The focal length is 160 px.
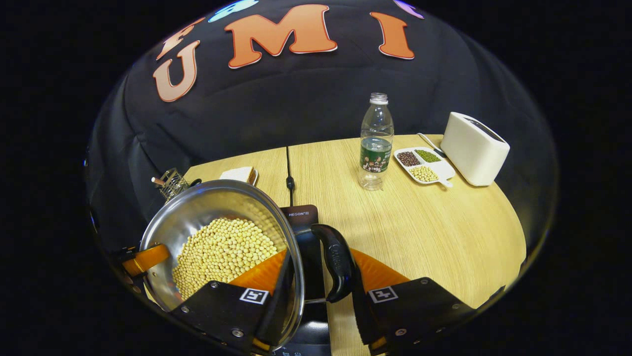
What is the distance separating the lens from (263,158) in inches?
20.58

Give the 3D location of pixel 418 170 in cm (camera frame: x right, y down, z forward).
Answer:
(27.5, -2.6, 36.0)

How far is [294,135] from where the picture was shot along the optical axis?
58.9cm

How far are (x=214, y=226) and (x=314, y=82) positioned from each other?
0.543 metres

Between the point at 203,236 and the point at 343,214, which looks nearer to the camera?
the point at 203,236

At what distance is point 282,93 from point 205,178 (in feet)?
1.421

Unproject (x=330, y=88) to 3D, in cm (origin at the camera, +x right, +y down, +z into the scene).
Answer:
(5.1, -35.3, 46.8)

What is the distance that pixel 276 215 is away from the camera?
0.497 feet

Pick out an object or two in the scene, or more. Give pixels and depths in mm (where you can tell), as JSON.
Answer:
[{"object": "divided tray", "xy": [424, 165], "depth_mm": 371}, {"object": "white toaster", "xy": [474, 148]}, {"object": "water bottle", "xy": [376, 140]}]

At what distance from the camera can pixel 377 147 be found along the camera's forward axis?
0.271m

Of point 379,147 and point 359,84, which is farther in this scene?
point 359,84

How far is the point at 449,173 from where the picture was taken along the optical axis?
1.088ft

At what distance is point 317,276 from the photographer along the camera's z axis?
0.529 feet

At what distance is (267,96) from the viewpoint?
1.512 feet

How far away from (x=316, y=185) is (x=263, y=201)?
22.6 cm

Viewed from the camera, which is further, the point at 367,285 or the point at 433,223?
the point at 433,223

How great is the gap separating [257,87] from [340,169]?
16.57 inches

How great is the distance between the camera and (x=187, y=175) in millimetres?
500
